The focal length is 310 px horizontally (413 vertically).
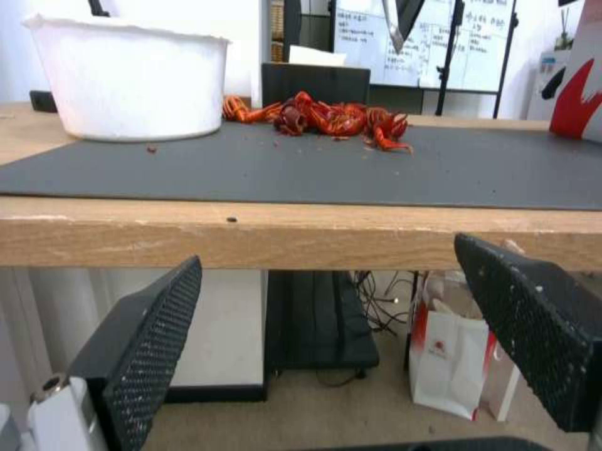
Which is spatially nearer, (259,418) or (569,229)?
(569,229)

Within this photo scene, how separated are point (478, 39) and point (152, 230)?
2.979 meters

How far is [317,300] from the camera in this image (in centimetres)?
138.3

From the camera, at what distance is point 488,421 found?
1.032 metres

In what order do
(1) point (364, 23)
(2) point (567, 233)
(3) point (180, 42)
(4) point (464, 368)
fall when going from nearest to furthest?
(2) point (567, 233) → (3) point (180, 42) → (4) point (464, 368) → (1) point (364, 23)

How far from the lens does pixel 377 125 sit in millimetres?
416

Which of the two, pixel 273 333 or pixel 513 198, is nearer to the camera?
pixel 513 198

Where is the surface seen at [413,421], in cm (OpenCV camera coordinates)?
(38.1, 48.4, 101.9)

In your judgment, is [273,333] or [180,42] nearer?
[180,42]

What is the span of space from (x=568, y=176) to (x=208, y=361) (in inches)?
38.53

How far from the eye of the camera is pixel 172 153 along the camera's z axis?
300 mm

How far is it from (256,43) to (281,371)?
2.792 feet

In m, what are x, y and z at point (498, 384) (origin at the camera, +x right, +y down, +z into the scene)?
(0.664, 0.389, 1.010)

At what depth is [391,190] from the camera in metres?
0.228

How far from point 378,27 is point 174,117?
239.4cm

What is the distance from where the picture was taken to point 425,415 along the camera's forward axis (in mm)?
1042

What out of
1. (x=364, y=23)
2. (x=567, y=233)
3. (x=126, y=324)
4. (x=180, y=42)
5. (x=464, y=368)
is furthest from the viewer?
(x=364, y=23)

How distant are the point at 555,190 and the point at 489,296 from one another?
218mm

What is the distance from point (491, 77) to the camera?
8.405 feet

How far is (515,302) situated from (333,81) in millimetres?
606

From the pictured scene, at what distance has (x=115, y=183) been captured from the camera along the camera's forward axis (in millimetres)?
214

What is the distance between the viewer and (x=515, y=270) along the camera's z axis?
87mm

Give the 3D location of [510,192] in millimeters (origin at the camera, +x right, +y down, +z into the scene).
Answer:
(168, -23, 242)
